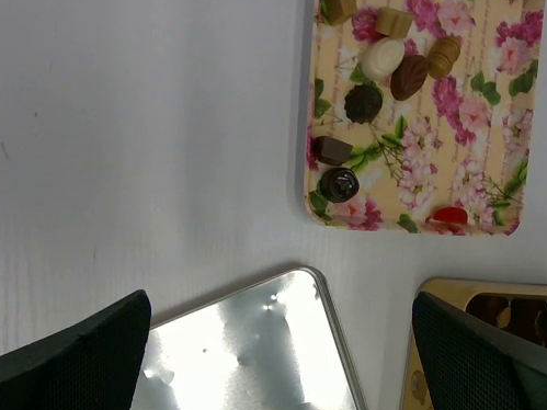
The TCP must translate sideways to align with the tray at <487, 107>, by 0.179 meters to the right.
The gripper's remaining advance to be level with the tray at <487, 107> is 0.254 meters.
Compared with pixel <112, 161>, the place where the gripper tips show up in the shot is lower.
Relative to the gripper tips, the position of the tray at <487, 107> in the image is higher.
